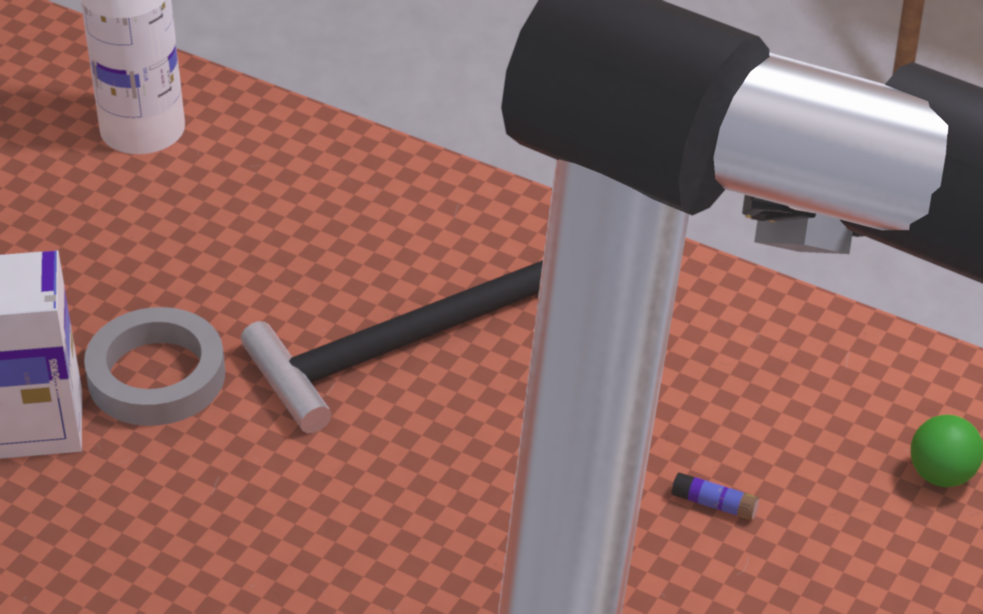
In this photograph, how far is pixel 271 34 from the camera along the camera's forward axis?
3.46 meters

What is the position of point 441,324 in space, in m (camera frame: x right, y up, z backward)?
(-0.040, -0.014, -1.947)

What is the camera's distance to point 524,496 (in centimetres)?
132.6

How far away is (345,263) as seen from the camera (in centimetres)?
202.3

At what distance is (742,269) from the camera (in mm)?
2018

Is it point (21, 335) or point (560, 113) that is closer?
point (560, 113)

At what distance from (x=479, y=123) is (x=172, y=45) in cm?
126.3

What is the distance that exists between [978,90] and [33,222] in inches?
41.58

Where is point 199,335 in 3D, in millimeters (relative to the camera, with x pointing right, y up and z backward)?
(-235, -23, -1926)

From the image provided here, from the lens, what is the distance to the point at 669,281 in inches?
48.62

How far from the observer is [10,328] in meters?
1.77

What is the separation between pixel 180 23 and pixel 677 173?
2420mm

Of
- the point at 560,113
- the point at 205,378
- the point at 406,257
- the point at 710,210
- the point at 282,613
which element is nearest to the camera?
the point at 560,113

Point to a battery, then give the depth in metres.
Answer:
(715, 496), 1.813 metres

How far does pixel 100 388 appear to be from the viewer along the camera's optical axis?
6.177 feet

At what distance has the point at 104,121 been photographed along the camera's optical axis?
2.12m

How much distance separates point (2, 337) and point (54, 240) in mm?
283

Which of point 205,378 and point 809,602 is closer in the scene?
point 809,602
